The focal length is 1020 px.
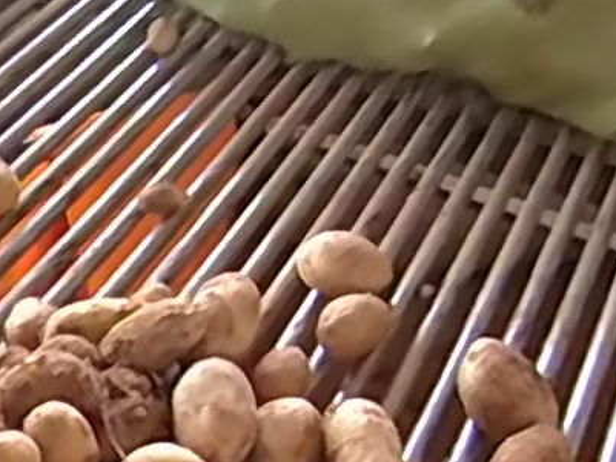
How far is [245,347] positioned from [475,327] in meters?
0.21

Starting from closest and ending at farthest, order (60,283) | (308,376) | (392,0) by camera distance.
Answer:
1. (308,376)
2. (60,283)
3. (392,0)

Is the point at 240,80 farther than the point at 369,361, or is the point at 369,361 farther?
the point at 240,80

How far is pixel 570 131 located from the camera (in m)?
1.14

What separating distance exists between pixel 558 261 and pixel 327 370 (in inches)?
11.00

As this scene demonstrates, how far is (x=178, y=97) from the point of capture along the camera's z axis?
1.17 m

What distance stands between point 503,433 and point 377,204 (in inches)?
11.56

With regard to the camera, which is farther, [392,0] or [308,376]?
[392,0]

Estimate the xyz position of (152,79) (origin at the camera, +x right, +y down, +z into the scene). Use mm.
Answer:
(-181, -177, 1179)

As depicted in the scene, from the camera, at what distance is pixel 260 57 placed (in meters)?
1.20

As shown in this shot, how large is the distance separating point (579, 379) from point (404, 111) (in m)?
0.39

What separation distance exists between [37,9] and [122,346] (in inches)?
24.91

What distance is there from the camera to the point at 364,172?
106.7 cm

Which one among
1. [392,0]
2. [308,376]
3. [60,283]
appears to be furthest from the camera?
[392,0]

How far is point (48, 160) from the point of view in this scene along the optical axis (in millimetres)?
1104

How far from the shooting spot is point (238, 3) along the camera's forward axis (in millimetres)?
1159

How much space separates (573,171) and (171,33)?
48.6 centimetres

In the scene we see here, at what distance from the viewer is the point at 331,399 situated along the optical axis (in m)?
0.82

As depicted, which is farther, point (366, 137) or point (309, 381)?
point (366, 137)

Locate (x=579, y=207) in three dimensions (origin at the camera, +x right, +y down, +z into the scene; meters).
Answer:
(0.279, -0.024, 1.072)

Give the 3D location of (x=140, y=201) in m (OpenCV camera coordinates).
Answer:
(-0.164, -0.029, 0.994)

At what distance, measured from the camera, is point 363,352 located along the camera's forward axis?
86.3 centimetres

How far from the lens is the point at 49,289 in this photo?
940mm
